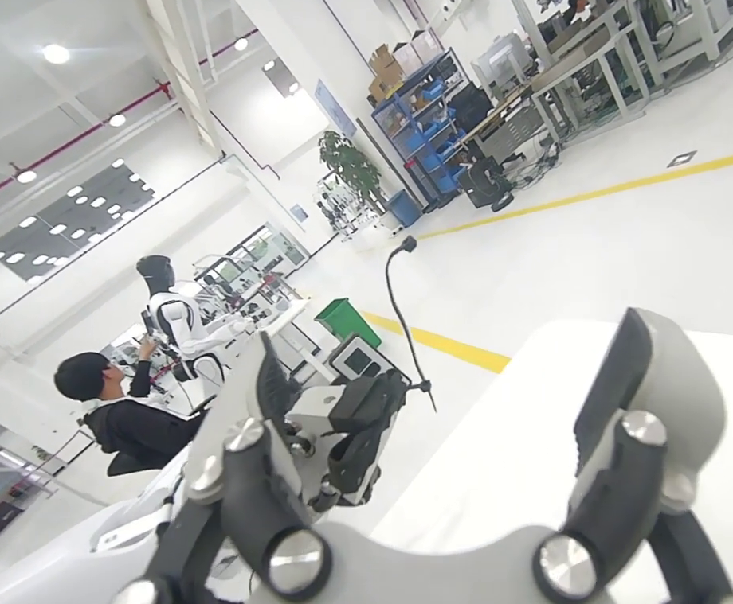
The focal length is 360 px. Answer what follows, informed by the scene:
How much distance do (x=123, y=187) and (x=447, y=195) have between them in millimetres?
4931

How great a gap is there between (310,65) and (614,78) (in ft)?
11.674

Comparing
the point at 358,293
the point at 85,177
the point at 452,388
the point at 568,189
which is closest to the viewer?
the point at 452,388

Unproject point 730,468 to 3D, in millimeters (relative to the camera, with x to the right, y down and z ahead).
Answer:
(284, 131, 224)

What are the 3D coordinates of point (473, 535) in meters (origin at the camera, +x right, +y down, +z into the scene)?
(0.111, 0.242, 0.342)

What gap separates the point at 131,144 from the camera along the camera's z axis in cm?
632.3

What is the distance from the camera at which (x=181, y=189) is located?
20.870 feet

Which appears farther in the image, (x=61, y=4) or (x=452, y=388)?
(x=61, y=4)

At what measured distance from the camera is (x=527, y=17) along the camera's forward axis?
3.327 meters

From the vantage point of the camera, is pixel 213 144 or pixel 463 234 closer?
pixel 463 234

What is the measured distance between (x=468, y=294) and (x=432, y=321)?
12.48 inches

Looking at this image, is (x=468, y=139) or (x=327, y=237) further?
(x=327, y=237)

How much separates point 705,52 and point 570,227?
2.310 metres

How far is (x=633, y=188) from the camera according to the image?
1.902 m

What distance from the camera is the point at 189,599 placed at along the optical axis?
0.069m

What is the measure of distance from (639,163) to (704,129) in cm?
36.2

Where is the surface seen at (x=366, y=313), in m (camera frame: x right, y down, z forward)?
(0.035, 0.124, 3.568)

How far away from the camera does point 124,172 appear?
20.631ft

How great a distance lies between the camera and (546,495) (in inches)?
12.48

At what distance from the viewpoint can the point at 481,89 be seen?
404.0 cm

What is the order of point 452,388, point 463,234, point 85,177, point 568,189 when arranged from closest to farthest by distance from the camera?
point 452,388 → point 568,189 → point 463,234 → point 85,177

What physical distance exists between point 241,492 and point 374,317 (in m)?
3.261

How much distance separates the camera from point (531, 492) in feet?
1.090
